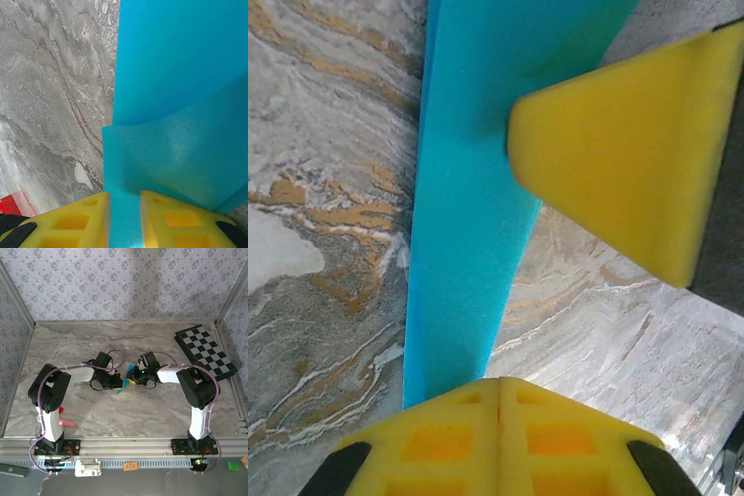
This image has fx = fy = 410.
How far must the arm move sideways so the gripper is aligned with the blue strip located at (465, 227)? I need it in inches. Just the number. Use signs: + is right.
-0.3
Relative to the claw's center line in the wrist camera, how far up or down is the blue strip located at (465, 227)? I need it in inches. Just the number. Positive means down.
-1.5
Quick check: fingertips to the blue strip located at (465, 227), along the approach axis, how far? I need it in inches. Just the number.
0.6
